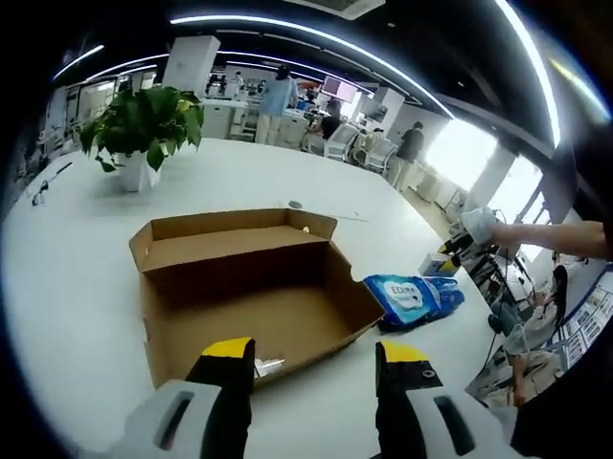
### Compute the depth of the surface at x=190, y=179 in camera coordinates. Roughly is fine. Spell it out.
forty-eight centimetres

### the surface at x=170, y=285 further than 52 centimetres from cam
no

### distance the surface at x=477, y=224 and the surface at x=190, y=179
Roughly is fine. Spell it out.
seventy-four centimetres

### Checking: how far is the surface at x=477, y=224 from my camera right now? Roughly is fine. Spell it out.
thirty-two centimetres

